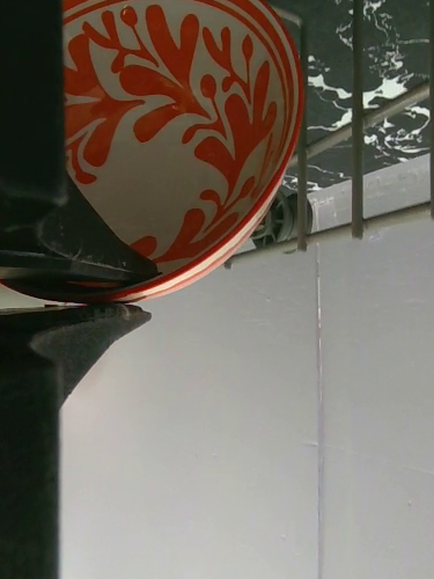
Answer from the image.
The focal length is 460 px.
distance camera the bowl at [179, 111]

The depth is 6.4 in.

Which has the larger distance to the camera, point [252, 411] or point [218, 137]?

My answer is point [252, 411].

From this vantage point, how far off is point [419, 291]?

Estimated at 14.0 in.

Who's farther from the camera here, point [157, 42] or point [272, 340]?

Probably point [272, 340].

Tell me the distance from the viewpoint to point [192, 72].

It's 6.3 in away.

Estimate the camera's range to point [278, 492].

Close to 18.3 in.

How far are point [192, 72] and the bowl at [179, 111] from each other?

About 0.5 in apart.

